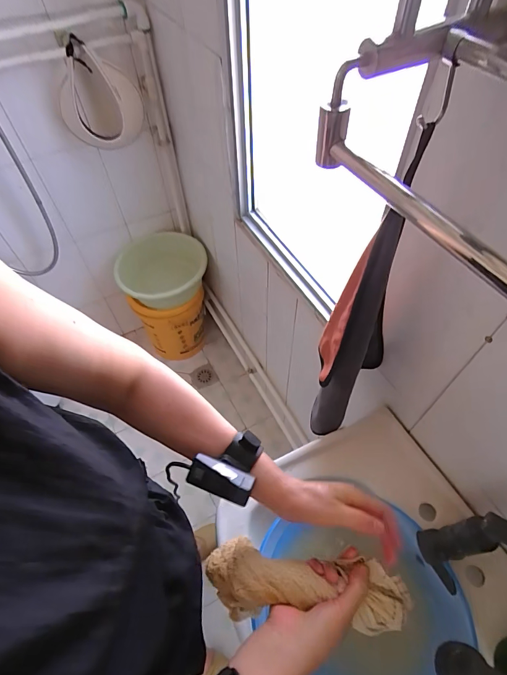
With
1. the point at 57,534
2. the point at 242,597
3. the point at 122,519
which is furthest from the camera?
the point at 242,597

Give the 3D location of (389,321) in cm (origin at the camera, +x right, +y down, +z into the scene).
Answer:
(24.1, -2.4, 63.7)

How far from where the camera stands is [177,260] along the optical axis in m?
1.435

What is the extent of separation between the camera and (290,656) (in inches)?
11.93

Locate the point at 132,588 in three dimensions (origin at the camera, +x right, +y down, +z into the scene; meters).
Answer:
(-0.095, 0.198, 0.267)

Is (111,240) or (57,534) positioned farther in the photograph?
(111,240)

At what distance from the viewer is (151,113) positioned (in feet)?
3.832

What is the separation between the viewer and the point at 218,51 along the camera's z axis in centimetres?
79.9

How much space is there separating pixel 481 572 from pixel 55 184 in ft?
4.795

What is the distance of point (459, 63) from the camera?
29.9 centimetres

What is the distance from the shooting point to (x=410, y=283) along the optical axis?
57.5 centimetres

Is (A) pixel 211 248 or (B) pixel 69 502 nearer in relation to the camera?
(B) pixel 69 502

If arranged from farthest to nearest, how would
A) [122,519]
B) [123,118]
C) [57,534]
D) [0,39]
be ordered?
[123,118], [0,39], [122,519], [57,534]

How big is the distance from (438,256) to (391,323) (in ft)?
0.490

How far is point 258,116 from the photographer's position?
1.145 m

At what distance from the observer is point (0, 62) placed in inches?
36.67

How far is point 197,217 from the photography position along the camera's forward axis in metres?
1.416

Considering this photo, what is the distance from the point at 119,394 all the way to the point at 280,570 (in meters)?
0.259

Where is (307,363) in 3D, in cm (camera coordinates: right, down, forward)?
(16.2, 8.3, 106.5)

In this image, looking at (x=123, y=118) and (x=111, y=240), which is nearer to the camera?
(x=123, y=118)

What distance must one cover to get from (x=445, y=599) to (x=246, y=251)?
3.816 feet

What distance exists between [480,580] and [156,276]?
4.191ft

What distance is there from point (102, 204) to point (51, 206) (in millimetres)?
162
